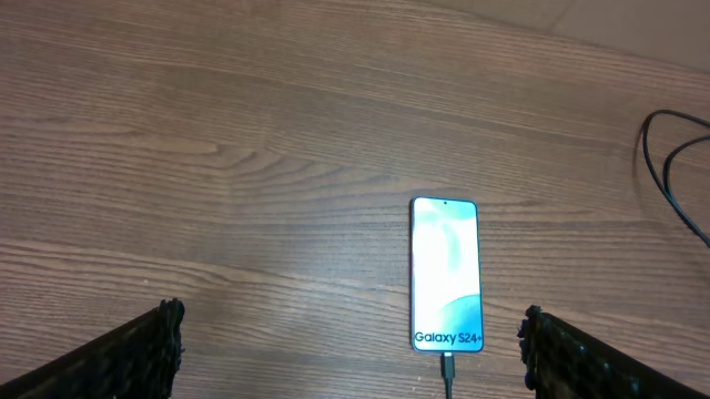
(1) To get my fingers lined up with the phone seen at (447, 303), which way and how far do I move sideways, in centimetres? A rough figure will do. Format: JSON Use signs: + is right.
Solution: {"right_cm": 9}
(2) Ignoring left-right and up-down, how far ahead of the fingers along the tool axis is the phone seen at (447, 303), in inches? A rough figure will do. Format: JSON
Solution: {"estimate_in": 8}
